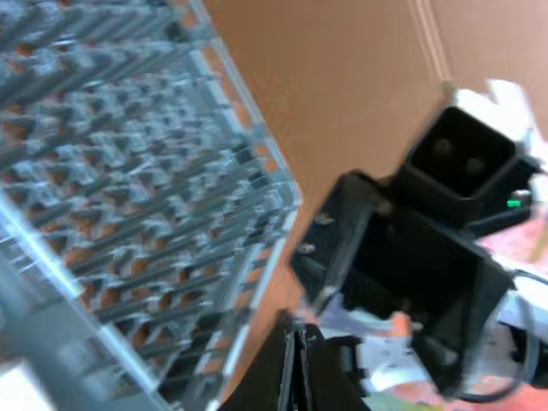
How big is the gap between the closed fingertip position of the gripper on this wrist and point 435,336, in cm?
13.2

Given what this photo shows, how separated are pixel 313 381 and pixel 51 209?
37.3 centimetres

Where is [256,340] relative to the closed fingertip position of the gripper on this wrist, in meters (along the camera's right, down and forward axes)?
(-0.032, 0.185, 0.506)

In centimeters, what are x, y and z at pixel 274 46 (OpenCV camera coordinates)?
(0.3, -37.9, 88.4)

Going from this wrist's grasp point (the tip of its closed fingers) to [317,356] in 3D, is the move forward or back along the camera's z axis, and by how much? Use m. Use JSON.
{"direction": "back", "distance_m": 0.023}

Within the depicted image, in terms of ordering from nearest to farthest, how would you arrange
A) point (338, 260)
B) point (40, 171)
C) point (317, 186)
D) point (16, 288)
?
point (338, 260) → point (16, 288) → point (40, 171) → point (317, 186)

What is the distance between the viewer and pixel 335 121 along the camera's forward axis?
0.927m

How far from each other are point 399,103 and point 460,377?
2.672ft

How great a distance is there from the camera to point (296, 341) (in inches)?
3.36

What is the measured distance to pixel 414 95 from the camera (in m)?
0.854

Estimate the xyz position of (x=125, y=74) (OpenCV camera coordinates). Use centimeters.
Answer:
(-20.3, -17.9, 52.0)

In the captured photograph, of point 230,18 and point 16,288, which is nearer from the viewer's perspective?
point 16,288

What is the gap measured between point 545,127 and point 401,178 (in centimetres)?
83.8

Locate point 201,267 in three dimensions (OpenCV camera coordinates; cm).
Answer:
(-9.9, 8.6, 51.8)

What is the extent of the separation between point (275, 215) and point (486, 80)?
1.889 feet

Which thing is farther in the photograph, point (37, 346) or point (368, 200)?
point (37, 346)

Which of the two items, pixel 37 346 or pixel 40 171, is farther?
pixel 40 171

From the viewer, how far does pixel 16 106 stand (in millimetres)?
370

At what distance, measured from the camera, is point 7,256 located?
0.269 metres

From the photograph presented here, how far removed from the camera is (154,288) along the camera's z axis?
1.403 ft

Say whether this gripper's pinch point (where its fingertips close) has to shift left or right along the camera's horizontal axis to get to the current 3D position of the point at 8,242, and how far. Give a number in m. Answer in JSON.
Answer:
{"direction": "left", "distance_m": 0.189}

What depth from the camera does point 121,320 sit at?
380 mm

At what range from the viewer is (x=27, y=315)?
280 mm

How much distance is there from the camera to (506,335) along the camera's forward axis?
43.5cm

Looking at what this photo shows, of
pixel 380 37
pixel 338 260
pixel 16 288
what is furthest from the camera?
pixel 380 37

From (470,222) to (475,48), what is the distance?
0.753m

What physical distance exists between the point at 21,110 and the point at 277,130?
656 millimetres
